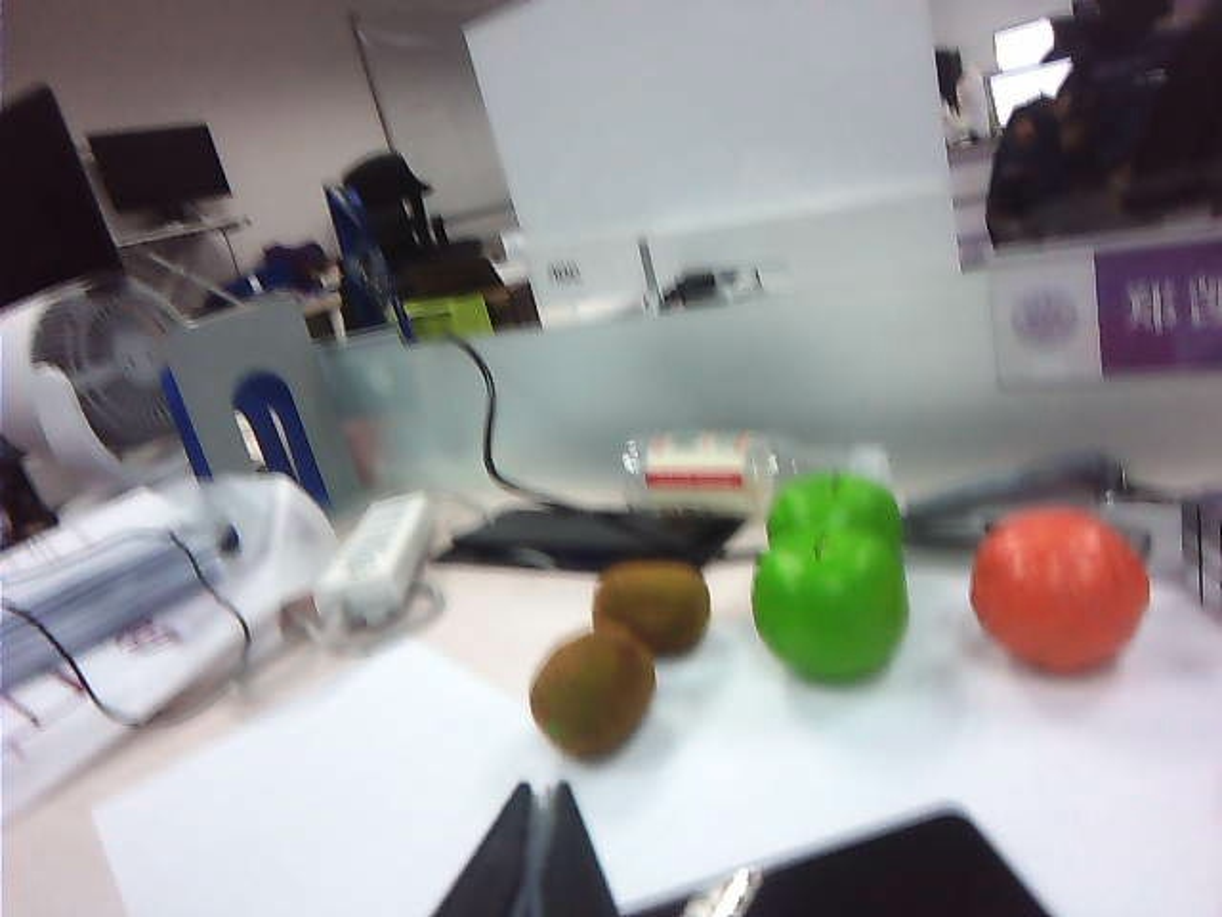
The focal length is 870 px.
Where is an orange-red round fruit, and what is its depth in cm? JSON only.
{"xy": [1058, 577], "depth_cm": 38.8}
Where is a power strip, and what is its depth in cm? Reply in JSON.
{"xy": [367, 581], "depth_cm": 63.3}
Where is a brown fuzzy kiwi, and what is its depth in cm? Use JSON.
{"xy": [592, 692], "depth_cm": 42.5}
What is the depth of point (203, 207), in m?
4.18
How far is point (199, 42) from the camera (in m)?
4.30
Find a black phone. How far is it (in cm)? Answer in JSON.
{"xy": [930, 868], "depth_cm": 31.8}
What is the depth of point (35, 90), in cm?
130.2
